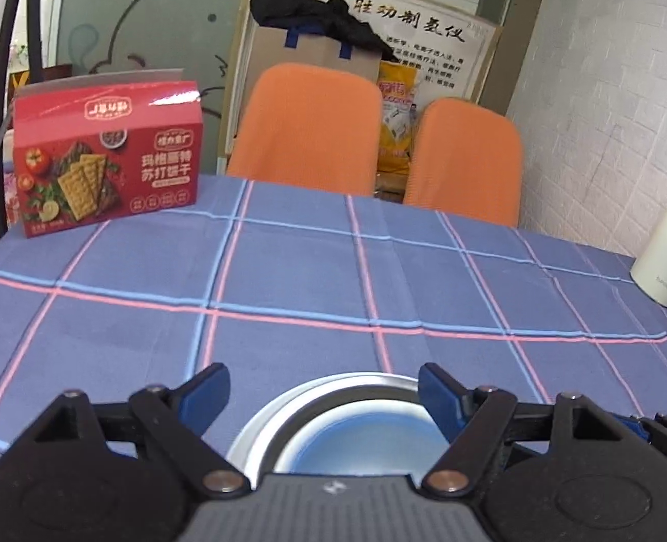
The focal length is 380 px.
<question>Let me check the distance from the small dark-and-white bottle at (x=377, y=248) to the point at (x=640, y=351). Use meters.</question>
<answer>Can't see any small dark-and-white bottle.</answer>
<question>Looking at this photo, what's the depth of the point at (x=618, y=249)? Use meters.</question>
<answer>0.788</answer>
<question>Compute the depth of the red cracker box in camera coordinates. Use meters.</question>
<answer>0.352</answer>
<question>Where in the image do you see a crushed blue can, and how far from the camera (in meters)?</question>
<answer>Not in the image.</answer>
